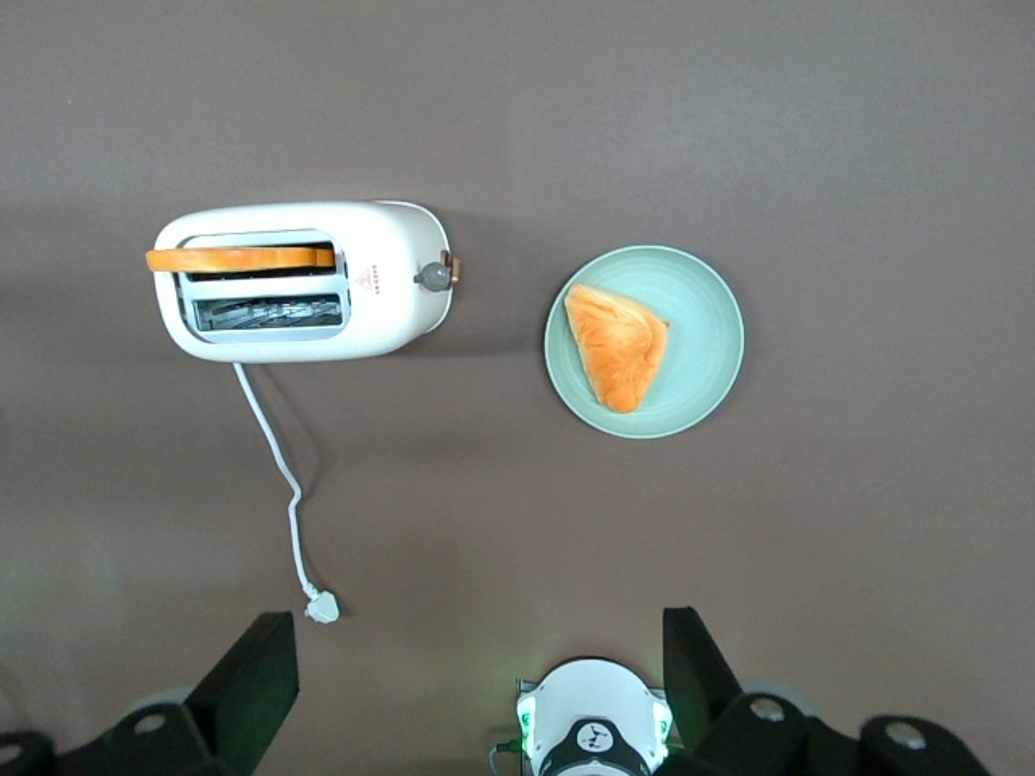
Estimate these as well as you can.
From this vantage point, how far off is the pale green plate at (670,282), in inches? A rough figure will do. 25 in
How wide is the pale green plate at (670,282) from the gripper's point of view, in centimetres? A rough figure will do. 20 cm
